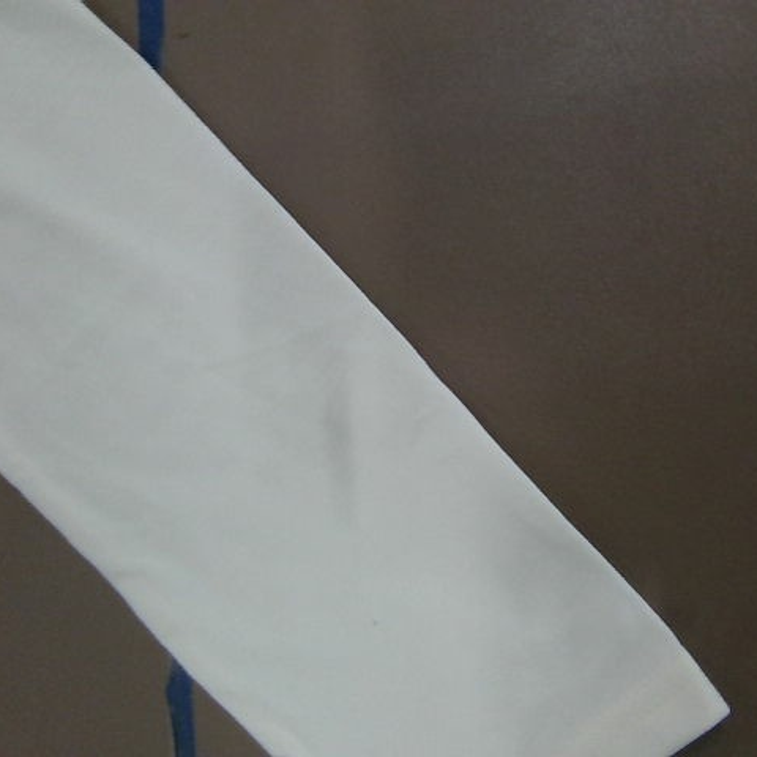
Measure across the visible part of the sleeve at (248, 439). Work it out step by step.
Actual span ≈ 13.1 cm
Opposite edges: (104, 575), (382, 314)
Span in pixels = √((382 − 104)² + (575 − 314)²) = 381 px
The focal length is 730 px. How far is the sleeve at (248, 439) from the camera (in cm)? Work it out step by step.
Distance from the camera = focal length × actual span / span in pixels = 730 × 13.1 / 381 = 25.1 cm
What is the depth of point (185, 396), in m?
0.24
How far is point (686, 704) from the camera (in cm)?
20.7
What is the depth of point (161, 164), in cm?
24.6
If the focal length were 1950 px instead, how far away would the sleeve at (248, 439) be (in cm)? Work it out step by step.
Distance from the camera = focal length × actual span / span in pixels = 1950 × 13.1 / 381 = 67.0 cm
